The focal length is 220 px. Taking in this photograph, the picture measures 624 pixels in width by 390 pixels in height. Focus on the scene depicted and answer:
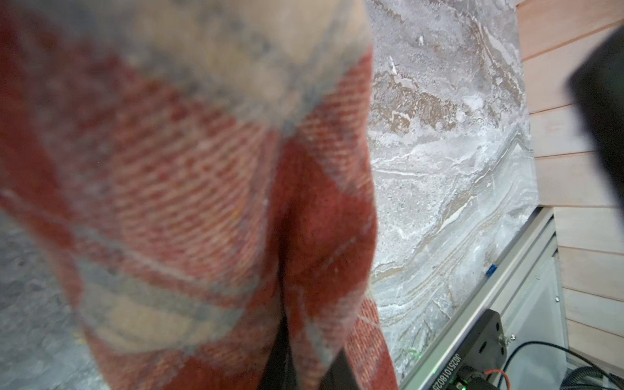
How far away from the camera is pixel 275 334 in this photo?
76 mm

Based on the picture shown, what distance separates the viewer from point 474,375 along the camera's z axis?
213 mm

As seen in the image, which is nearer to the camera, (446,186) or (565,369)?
(446,186)

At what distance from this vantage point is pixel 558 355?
38.5 cm

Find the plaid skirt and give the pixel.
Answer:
(202,185)

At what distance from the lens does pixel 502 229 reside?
10.68 inches

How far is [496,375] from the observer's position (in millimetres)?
252

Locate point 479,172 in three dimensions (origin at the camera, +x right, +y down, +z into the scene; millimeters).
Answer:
(188, -26, 238)

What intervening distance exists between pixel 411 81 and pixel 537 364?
45.9cm

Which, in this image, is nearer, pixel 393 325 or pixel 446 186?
pixel 393 325

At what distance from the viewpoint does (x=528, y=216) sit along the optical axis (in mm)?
309

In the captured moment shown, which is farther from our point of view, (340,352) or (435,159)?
(435,159)

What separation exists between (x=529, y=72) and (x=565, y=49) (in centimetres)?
3.4

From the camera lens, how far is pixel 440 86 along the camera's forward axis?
200 mm

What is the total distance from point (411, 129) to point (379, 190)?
6.0 centimetres

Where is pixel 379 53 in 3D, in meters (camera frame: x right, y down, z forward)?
(0.054, -0.101, 0.162)

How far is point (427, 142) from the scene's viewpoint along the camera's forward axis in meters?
0.19

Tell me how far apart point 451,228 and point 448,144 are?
77 millimetres
